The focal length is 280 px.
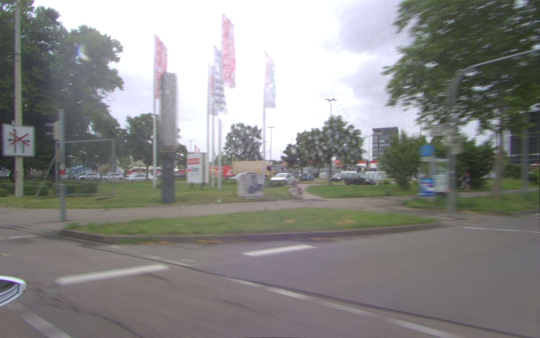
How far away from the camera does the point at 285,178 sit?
29672mm

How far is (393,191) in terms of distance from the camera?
23.5m

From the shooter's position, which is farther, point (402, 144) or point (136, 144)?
point (136, 144)

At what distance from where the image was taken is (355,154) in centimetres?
2867

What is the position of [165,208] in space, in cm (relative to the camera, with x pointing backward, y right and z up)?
(-1110, -420, -134)

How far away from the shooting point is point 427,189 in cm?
1335

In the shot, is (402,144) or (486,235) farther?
(402,144)

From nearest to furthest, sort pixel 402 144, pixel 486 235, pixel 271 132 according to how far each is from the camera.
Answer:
1. pixel 486 235
2. pixel 402 144
3. pixel 271 132

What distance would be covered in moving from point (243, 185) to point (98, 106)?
32.1 meters

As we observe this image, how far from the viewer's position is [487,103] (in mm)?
16581

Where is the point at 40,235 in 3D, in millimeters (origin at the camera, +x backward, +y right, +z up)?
(-6704, -5582, -1432)

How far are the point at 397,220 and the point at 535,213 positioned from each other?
804 cm

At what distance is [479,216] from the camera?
1065cm

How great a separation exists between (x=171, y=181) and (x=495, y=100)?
63.1ft

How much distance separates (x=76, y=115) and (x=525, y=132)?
39885 mm

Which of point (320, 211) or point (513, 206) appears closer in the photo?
point (320, 211)

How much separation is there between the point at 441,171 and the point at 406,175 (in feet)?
27.9

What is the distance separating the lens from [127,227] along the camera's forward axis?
6.79 m

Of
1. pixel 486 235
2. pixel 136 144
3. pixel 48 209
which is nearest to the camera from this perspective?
pixel 486 235

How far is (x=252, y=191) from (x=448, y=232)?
921 cm

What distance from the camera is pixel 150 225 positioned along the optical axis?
7.02 metres

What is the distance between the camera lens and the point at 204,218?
8464 mm

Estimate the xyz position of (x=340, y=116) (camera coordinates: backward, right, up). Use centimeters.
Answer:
(-2737, 698, 552)
